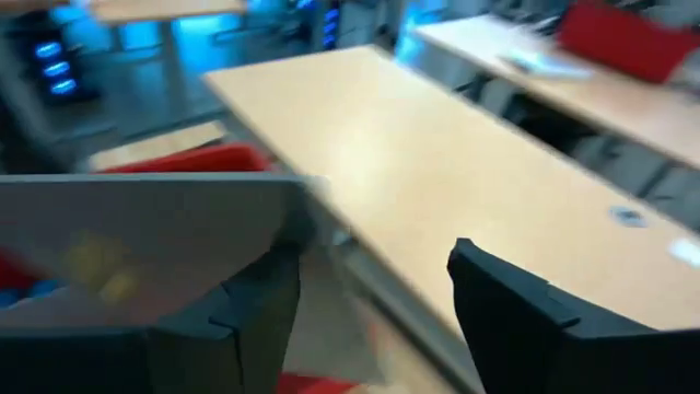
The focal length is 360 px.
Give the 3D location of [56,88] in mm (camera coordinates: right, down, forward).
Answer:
(-2028, -753, 2458)

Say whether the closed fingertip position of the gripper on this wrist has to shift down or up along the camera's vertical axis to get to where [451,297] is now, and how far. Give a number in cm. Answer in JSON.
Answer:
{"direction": "down", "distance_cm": 16.6}

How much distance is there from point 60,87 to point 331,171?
264.2cm

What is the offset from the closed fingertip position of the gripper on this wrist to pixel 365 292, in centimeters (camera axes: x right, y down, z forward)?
(2.4, 16.6, 57.5)

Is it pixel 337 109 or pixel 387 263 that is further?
pixel 337 109

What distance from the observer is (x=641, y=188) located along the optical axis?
2.088m

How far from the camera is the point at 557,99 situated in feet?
4.737

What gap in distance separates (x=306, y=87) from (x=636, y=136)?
3.879ft

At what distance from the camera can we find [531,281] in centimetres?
7.7

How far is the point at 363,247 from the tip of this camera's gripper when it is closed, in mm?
628

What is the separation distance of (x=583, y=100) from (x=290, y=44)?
294.2 cm

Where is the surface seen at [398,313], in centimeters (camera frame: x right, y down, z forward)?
(9.4, 21.5, 65.5)

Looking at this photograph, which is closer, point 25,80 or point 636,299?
point 636,299

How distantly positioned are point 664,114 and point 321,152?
1.475 m

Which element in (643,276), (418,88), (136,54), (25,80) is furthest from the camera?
(136,54)

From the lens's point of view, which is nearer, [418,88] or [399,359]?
[399,359]

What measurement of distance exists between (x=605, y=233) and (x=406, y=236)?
0.502 meters

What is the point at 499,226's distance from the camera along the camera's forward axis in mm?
812

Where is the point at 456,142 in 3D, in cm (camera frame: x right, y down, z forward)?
(32.4, -15.9, 105.9)

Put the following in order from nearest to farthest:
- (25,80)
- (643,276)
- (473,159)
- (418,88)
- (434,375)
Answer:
(434,375) → (643,276) → (473,159) → (418,88) → (25,80)

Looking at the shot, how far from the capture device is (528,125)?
2.280 metres

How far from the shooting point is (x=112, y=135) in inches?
93.56

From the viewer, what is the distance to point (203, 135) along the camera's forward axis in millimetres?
973

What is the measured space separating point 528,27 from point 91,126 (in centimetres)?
288.1

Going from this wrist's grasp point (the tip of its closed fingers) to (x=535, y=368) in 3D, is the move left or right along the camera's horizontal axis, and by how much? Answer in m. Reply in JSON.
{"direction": "right", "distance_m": 0.023}

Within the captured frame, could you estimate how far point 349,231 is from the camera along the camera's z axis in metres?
0.748

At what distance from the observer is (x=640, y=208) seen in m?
0.940
